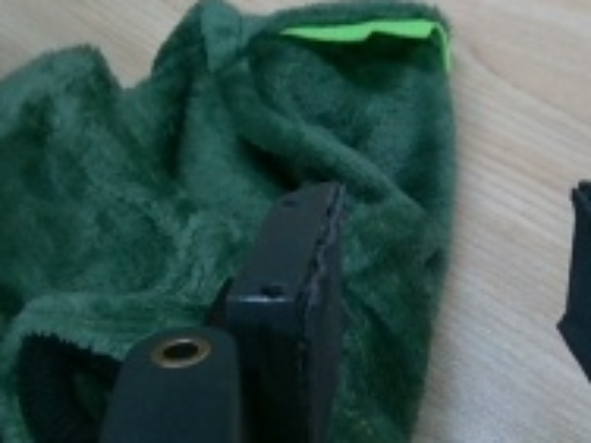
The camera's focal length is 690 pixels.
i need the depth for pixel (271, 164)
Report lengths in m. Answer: ~0.171m
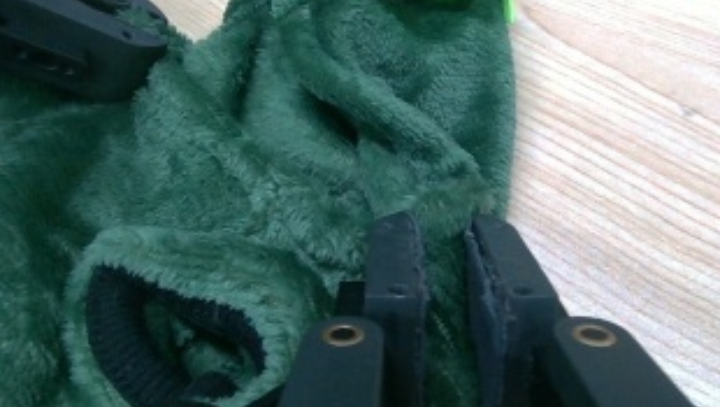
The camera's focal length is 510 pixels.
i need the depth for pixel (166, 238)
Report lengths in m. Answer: ~0.089m
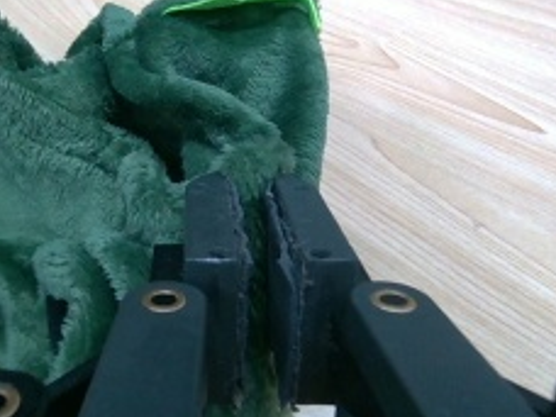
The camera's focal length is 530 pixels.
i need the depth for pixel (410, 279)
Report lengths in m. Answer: ~0.209m
